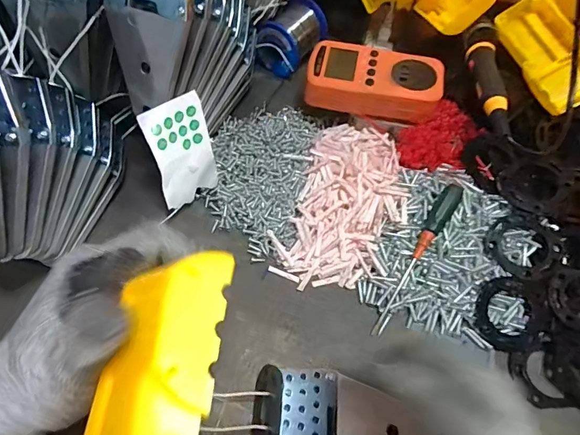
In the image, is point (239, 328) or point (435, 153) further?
point (435, 153)

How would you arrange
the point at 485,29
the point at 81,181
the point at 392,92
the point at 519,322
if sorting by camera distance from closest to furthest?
the point at 81,181 < the point at 519,322 < the point at 392,92 < the point at 485,29

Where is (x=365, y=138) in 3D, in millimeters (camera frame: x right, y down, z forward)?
(75, -80, 417)

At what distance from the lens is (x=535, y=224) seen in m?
0.374

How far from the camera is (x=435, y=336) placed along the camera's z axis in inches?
13.70

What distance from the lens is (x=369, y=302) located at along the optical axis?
1.166 ft

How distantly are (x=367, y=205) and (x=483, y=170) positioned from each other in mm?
117

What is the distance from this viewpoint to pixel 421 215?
0.374 meters

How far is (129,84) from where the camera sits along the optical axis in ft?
1.017

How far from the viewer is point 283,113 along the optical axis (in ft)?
1.424

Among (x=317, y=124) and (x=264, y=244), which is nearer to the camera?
(x=264, y=244)

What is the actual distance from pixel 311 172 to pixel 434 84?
0.469 feet

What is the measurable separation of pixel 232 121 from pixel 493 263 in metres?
0.287

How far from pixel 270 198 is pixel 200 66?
0.443 ft

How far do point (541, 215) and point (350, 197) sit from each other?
170 mm

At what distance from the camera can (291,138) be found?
0.407 meters

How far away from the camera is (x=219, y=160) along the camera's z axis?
15.51 inches

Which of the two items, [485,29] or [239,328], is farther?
[485,29]

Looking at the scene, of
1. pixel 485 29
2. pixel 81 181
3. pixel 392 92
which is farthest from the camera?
pixel 485 29

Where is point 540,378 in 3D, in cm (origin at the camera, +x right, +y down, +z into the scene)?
(19.8, 12.9, 34.2)

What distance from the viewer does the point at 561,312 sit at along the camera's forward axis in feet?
1.151

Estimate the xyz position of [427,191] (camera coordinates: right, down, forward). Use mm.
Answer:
(125, -24, 384)

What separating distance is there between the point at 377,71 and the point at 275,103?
0.116m
